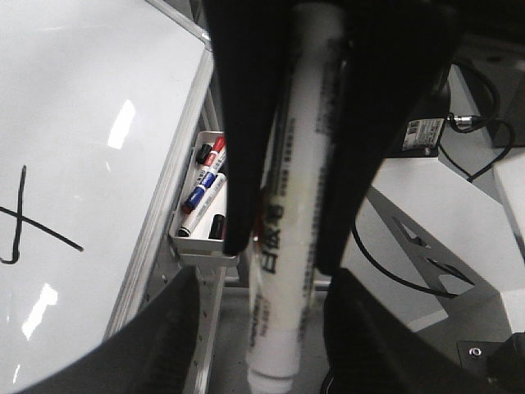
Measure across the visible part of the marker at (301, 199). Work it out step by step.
True span ≈ 1.4 cm
Endpoints: (265, 195), (321, 202)
Apparent span = √((321 − 265)² + (202 − 195)²) = 56 px
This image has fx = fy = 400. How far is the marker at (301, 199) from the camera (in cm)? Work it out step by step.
Distance from the camera = focal length × true span / apparent span = 400 × 1.4 / 56 = 10.0 cm
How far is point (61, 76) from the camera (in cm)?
36.0
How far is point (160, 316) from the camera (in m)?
0.08
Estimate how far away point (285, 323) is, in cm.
10.3
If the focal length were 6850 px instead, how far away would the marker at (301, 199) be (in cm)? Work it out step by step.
Distance from the camera = focal length × true span / apparent span = 6850 × 1.4 / 56 = 171.2 cm
